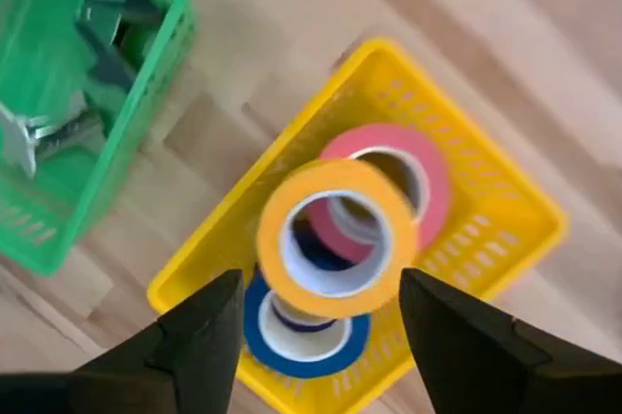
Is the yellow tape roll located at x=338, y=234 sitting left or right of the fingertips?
right

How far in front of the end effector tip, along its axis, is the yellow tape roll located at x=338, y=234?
6.5 cm

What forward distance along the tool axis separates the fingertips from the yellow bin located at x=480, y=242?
8.2 cm

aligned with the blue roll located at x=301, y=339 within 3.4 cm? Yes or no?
no

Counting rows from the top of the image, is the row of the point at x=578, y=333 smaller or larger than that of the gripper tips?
larger

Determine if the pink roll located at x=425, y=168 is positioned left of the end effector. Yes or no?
no

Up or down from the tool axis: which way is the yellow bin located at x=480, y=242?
down

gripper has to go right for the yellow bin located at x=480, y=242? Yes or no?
yes

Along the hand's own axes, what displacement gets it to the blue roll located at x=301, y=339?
0.5 cm to the left, 7.3 cm down, 7.1 cm forward

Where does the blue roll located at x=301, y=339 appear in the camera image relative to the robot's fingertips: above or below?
below

